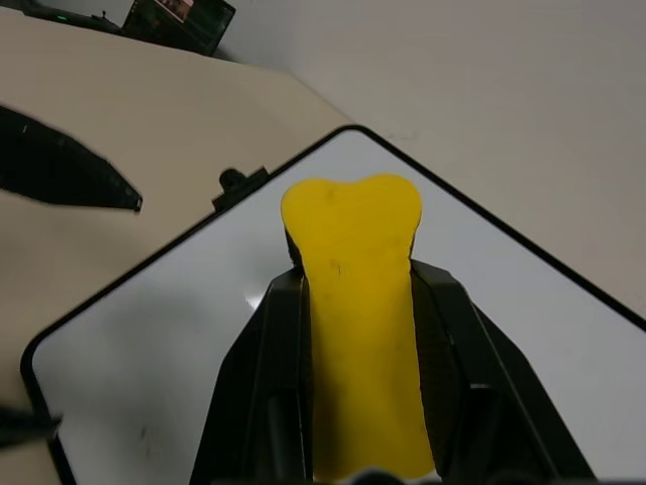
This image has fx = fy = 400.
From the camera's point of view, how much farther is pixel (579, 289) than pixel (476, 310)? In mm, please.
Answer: 84 mm
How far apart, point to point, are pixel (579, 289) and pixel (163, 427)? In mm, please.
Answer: 175 mm
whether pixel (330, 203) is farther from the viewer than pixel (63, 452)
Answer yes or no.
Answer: no
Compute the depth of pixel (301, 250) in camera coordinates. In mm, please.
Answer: 96 mm
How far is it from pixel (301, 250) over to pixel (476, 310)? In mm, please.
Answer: 41 mm
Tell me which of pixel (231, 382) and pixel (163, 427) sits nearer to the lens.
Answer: pixel (231, 382)
